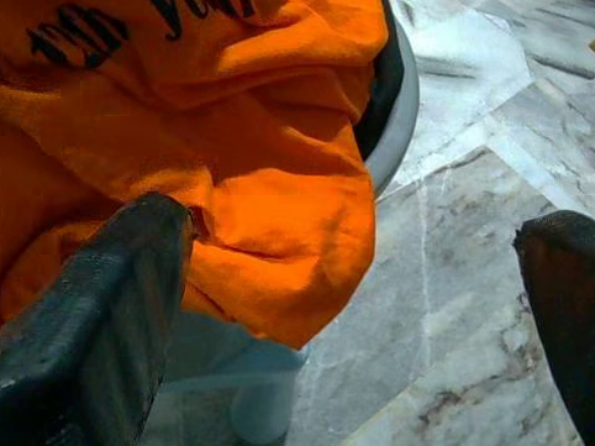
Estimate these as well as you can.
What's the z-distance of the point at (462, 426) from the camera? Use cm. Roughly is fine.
76 cm.
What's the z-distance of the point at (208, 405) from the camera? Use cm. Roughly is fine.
71 cm.
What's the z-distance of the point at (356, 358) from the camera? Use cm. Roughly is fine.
79 cm.
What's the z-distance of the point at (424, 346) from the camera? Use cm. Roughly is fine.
82 cm.
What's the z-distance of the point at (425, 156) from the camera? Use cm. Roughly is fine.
105 cm.
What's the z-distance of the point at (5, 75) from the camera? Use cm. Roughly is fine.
15 cm.
